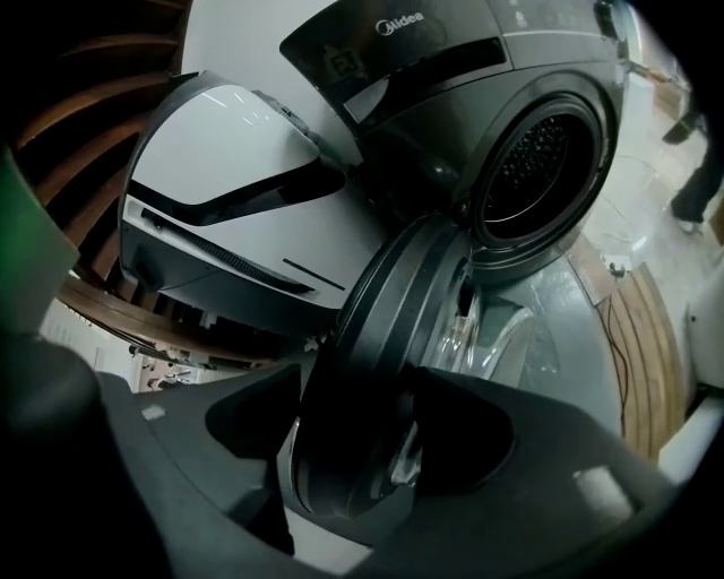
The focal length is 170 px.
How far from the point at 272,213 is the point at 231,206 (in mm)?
89

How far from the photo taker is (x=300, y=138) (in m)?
0.31

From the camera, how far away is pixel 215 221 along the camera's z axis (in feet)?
0.96

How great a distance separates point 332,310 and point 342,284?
146 mm

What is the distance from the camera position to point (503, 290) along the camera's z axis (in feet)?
1.85

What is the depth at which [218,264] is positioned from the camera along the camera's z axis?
14.27 inches

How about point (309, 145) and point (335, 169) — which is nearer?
point (309, 145)

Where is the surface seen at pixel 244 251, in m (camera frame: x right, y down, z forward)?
(-0.281, -0.082, 0.367)

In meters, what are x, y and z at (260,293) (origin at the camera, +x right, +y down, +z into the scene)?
(-0.307, 0.025, 0.484)

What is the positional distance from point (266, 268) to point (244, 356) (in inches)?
43.89

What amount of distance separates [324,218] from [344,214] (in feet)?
0.20

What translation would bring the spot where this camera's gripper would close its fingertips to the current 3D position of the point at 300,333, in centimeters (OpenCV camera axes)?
(-27.7, 17.2, 66.2)

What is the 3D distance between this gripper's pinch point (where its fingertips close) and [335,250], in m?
0.40

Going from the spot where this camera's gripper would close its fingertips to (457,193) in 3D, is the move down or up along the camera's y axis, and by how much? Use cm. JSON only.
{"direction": "up", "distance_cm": 19.5}

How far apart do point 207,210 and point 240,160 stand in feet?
0.42

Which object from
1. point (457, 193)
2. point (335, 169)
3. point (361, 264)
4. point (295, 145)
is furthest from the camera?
point (361, 264)

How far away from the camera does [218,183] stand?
0.25 meters

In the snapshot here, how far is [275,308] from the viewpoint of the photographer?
22.06 inches

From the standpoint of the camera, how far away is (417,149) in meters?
0.17

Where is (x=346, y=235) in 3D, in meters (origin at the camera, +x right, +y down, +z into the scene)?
(-0.038, -0.138, 0.463)

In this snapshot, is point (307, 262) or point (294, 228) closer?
point (294, 228)

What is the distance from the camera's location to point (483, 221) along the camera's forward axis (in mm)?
286

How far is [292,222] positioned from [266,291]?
0.24 metres

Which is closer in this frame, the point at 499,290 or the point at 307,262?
the point at 307,262

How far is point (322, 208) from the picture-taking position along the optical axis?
0.39 metres

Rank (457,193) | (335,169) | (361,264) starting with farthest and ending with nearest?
(361,264) > (335,169) > (457,193)

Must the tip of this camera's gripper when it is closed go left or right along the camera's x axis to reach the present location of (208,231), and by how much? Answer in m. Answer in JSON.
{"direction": "left", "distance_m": 0.331}
